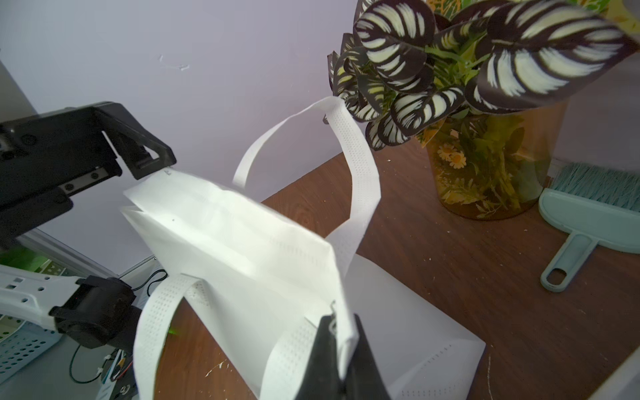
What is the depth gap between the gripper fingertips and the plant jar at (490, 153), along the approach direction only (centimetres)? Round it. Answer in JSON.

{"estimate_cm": 20}

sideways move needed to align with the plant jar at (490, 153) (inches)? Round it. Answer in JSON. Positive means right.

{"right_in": 7}

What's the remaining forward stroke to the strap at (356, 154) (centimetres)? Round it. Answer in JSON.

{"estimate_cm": 11}

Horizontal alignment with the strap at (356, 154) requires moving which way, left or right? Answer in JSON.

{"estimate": "right"}

